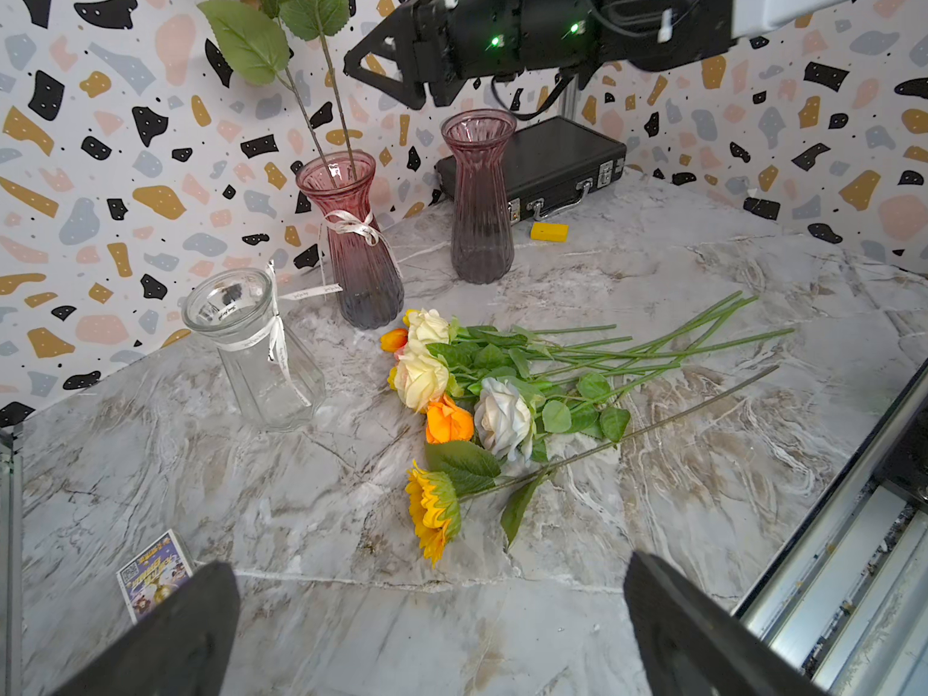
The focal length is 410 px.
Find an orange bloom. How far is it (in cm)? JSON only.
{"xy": [448, 420], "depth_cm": 44.9}
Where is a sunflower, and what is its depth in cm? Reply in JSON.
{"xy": [436, 518], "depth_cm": 36.2}
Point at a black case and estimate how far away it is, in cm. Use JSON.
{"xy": [557, 154], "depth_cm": 74.8}
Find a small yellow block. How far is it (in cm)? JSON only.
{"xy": [545, 232], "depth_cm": 69.0}
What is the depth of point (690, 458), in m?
0.44
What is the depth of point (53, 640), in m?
0.40
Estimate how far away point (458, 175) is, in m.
0.56
